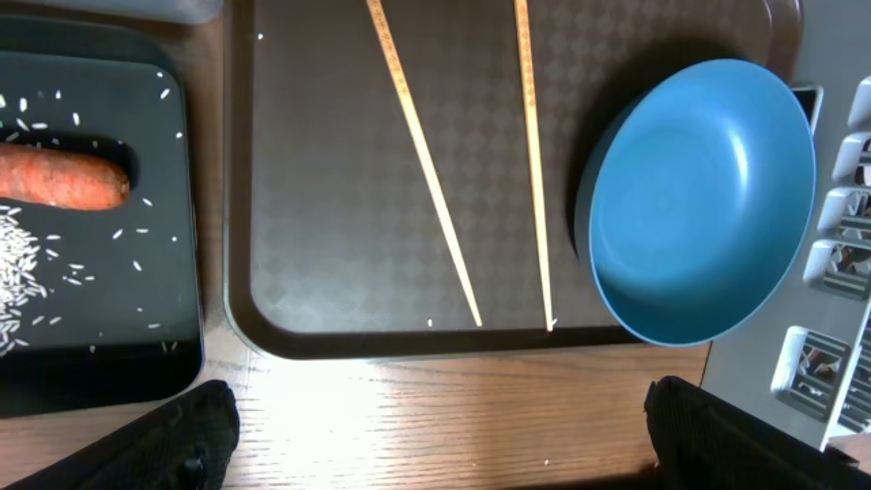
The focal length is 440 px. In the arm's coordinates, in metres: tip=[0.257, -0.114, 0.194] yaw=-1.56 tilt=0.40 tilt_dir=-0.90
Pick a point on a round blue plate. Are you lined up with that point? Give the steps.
Round blue plate: at (700, 213)
Going straight down, the gripper lands at: (337, 234)
Error right in the picture ≈ 0.292 m
Error up in the picture ≈ 0.005 m
Picture right, in the arm's axes = (cos(yaw), sin(yaw)) = (cos(-1.56), sin(-1.56)) = (0.011, -1.000)
Picture up, in the arm's axes = (-sin(yaw), cos(yaw)) = (1.000, 0.011)
Move = error right · picture right + error up · picture up = 0.292 · (0.011, -1.000) + 0.005 · (1.000, 0.011) = (0.008, -0.292) m
Target = tip + move = (0.257, -0.114) + (0.008, -0.292) = (0.265, -0.406) m
Distance to move = √(0.008² + (-0.292)²) = 0.292 m
Lined up (within 0.02 m)? 0.292 ≥ 0.02, so no
